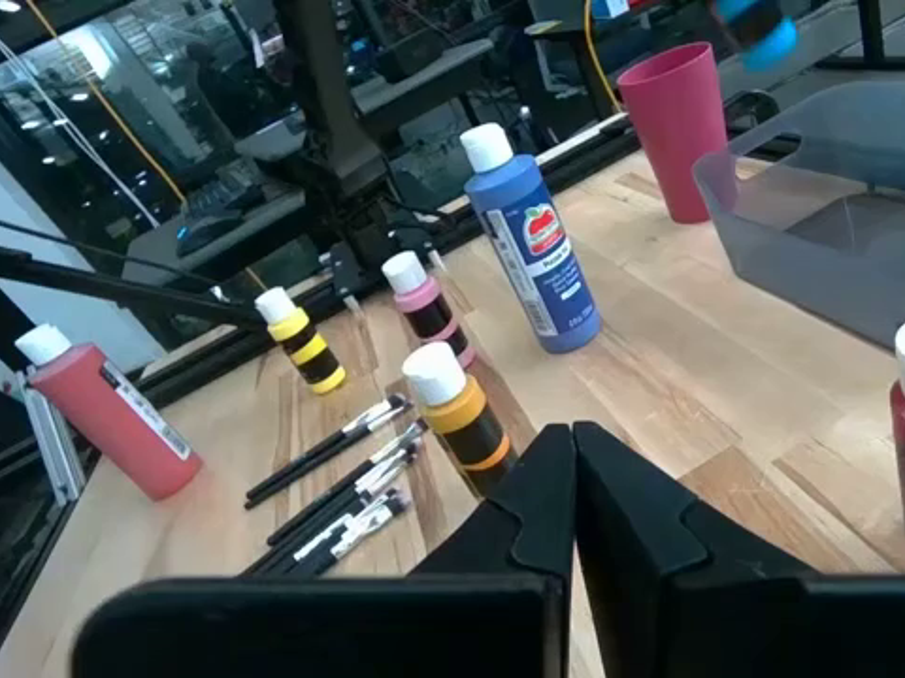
If the gripper shifted slightly right, as seen from its camera, would its distance to the red cup become smaller or larger? Answer: Smaller.
If the image were spun a whole turn in its own plane, would the blue bottle located at (506, 189) lie to the left or right of the red cup? Answer: Left.
